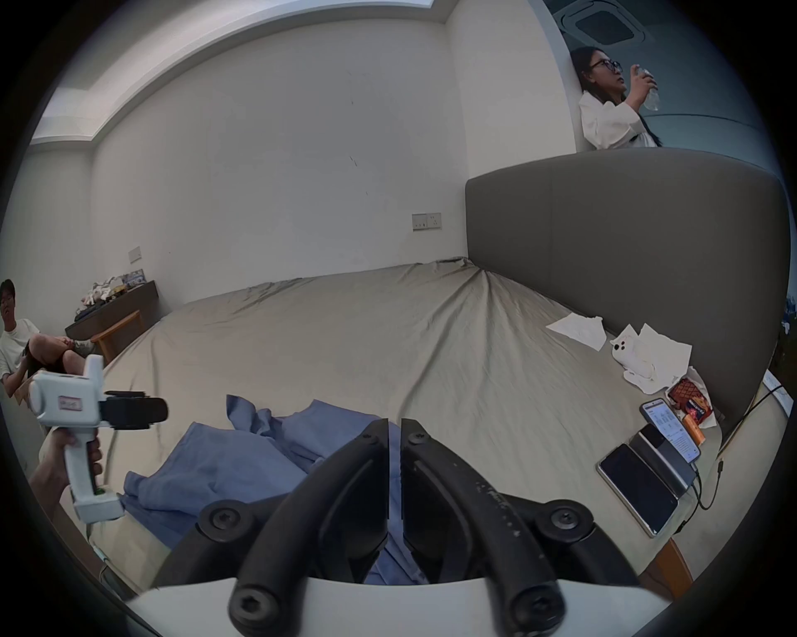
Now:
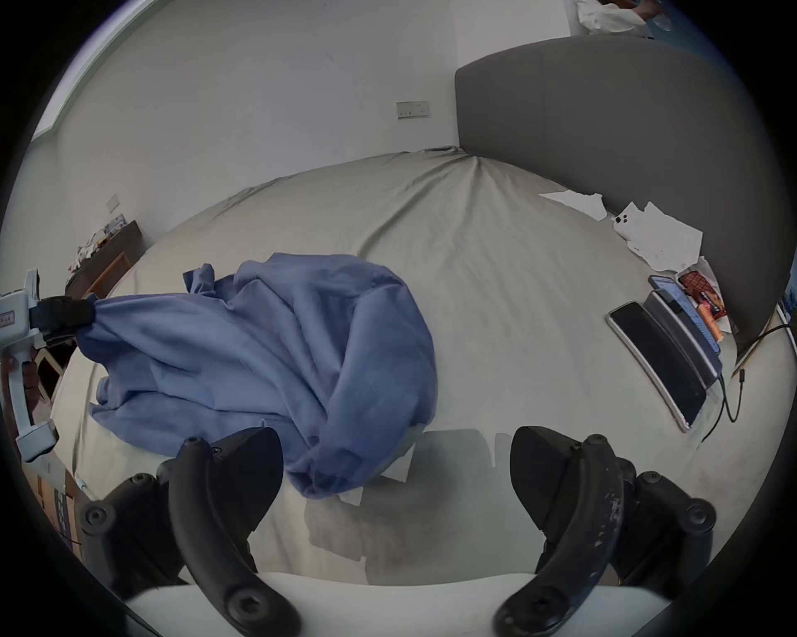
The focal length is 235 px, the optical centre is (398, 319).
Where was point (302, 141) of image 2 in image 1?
[323, 245]
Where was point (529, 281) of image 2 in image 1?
[537, 445]
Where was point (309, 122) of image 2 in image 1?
[331, 226]
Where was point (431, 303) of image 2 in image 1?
hidden
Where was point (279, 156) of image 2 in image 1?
[301, 256]
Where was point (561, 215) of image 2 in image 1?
[566, 354]
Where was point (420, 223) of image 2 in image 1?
[446, 380]
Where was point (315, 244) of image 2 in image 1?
[352, 395]
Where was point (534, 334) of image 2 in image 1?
[538, 493]
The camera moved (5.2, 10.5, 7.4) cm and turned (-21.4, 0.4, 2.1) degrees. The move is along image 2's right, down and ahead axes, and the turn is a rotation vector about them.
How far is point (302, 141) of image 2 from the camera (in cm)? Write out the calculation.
Same point in image 1: (323, 245)
Lens distortion: too large to triangulate
Depth ≈ 96.3 cm
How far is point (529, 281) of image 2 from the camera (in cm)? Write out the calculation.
Same point in image 1: (537, 445)
Lens distortion: too large to triangulate
Depth ≈ 23.9 cm
